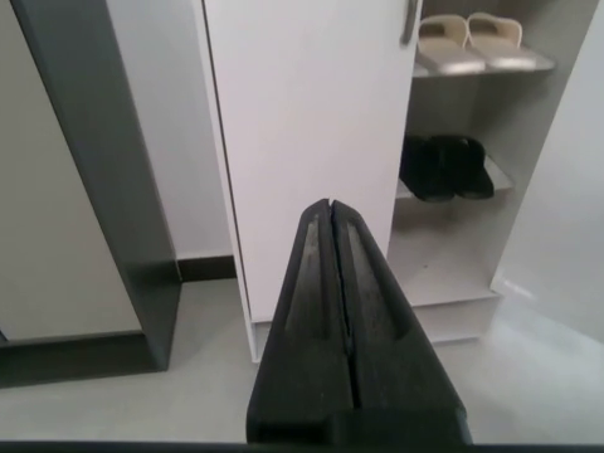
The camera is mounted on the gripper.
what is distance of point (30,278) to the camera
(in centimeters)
68.5 centimeters
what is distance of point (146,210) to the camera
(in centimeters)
86.0 centimeters
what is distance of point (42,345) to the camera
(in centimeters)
88.9 centimeters
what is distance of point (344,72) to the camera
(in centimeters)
54.6 centimeters
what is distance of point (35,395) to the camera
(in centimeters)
84.3 centimeters
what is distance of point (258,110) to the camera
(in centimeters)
56.5 centimeters
